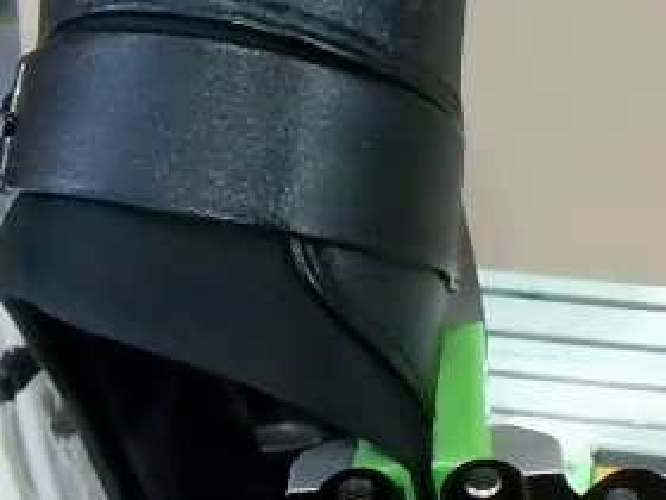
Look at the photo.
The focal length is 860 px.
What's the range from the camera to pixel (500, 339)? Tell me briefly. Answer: The depth is 56.4 centimeters.
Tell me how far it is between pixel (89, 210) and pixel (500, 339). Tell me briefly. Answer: Straight line: 48.2 centimeters.
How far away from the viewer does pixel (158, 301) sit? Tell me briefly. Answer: Roughly 10.5 centimeters.
